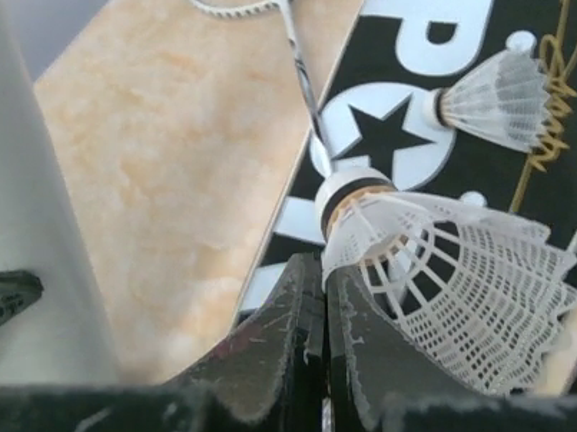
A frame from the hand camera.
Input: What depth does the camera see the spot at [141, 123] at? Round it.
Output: Around 0.56 meters.
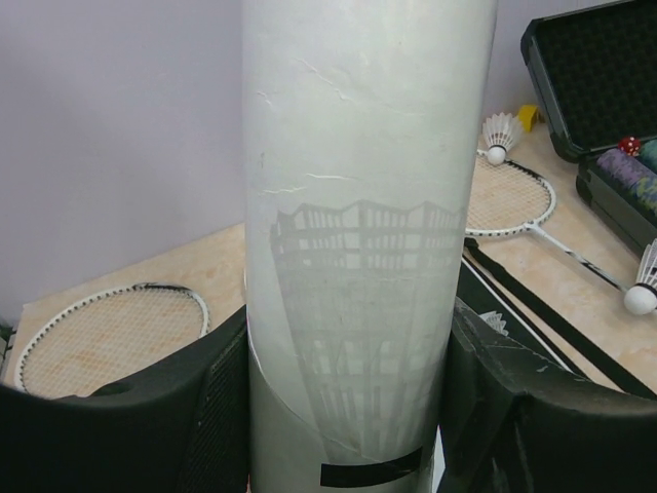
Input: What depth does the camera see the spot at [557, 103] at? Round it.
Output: Around 0.58 meters.
